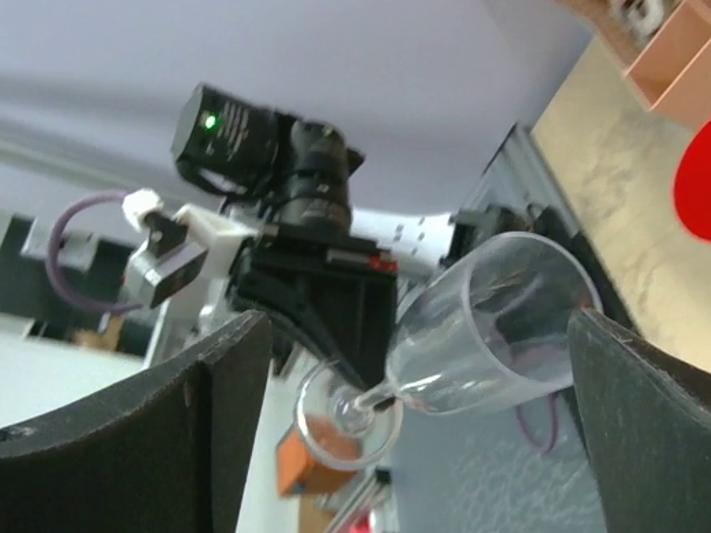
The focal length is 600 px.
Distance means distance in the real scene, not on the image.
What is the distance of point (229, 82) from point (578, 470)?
63.7 centimetres

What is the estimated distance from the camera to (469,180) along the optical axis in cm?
92.9

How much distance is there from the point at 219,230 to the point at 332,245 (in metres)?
0.069

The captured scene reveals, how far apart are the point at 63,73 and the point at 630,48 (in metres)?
0.692

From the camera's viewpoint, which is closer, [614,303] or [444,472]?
[614,303]

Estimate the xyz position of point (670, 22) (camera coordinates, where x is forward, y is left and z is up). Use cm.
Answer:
(48.3, -27.4, 21.3)

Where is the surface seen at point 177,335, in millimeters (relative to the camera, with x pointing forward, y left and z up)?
(1284, 363, -141)

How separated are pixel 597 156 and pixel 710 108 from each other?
0.642 feet

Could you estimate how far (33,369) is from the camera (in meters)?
2.826

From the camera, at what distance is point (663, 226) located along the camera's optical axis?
0.546m

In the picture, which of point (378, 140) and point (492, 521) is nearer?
point (492, 521)

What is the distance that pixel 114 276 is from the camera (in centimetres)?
129.4

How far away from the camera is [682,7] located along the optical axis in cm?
47.2

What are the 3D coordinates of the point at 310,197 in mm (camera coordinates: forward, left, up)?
(411, 30, 47)

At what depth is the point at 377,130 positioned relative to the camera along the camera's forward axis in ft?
2.839

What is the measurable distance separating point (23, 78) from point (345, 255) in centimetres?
62.9

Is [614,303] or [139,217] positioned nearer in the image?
[139,217]

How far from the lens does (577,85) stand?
75.0cm

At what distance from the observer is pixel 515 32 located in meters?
0.768

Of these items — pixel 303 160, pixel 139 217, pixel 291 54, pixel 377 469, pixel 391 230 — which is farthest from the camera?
pixel 377 469

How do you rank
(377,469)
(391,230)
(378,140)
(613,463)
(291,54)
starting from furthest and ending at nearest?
(377,469) → (378,140) → (291,54) → (391,230) → (613,463)

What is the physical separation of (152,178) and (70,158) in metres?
0.107

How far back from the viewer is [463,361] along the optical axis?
217 mm
